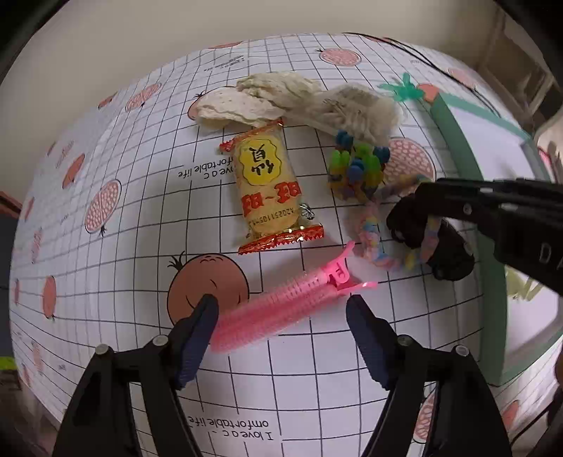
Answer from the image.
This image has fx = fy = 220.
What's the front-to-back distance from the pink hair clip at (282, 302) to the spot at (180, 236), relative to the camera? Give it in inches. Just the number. 1.7
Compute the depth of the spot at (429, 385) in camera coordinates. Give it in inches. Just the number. 4.1
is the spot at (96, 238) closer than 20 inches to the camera Yes.
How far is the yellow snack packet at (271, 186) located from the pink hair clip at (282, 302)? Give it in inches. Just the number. 2.8
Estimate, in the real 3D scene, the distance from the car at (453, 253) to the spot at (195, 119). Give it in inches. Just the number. 10.6
